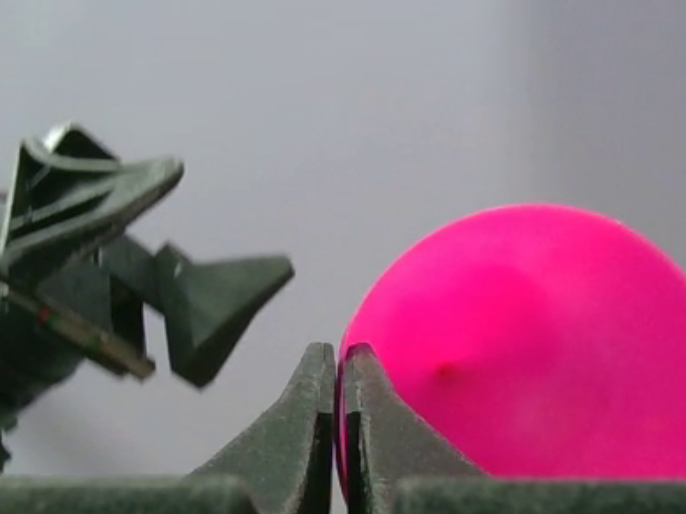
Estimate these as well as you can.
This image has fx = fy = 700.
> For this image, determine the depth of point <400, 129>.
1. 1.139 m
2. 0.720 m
2. 0.720 m
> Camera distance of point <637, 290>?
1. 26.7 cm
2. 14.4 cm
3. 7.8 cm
2. 14.4 cm
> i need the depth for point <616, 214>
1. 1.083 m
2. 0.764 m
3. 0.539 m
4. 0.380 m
2. 0.764 m
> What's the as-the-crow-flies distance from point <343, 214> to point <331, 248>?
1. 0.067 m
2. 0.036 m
2. 0.036 m
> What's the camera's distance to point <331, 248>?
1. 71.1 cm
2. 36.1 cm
1. 71.1 cm
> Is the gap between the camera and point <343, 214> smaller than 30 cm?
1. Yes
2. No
2. No
